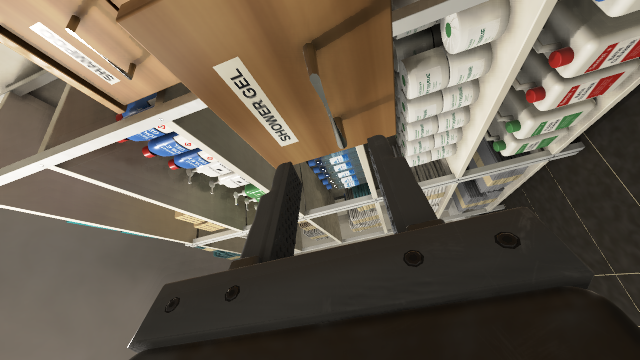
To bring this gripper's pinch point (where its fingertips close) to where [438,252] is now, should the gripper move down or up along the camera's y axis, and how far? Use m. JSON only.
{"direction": "down", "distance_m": 0.028}

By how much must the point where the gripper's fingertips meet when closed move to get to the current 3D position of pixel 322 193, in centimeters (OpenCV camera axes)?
(1.1, 11.0, 164.4)

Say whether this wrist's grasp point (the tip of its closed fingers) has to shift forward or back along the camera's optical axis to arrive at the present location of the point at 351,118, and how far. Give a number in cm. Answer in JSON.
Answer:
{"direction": "forward", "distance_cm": 10.8}

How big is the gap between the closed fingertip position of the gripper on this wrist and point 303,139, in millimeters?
137

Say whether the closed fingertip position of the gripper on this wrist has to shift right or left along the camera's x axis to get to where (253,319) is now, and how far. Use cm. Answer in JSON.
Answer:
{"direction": "left", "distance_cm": 2.4}

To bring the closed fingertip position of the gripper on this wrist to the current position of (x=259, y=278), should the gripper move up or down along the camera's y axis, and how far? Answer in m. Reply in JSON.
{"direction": "down", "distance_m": 0.039}

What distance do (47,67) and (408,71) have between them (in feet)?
2.399

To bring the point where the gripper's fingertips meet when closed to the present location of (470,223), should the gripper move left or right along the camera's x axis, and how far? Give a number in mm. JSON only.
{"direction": "right", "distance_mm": 30}

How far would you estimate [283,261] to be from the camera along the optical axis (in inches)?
2.84

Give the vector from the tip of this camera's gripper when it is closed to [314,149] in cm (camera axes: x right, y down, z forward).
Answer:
(-1.5, -2.7, 15.1)

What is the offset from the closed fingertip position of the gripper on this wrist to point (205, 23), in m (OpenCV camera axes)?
(-0.081, -0.089, 0.002)

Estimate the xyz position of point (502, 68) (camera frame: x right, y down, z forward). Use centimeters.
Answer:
(42.9, -26.2, 57.3)

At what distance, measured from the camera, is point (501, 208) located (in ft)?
5.844

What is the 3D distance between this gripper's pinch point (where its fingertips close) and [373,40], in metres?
0.105

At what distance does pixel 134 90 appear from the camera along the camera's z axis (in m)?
0.493

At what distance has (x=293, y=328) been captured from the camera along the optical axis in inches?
2.23

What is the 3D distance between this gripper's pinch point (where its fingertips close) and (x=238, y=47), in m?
0.108

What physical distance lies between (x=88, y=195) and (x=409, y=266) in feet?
4.243

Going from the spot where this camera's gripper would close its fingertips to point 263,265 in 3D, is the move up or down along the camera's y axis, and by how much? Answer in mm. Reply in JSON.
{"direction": "down", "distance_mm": 37}

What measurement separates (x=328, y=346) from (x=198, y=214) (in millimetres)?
1121
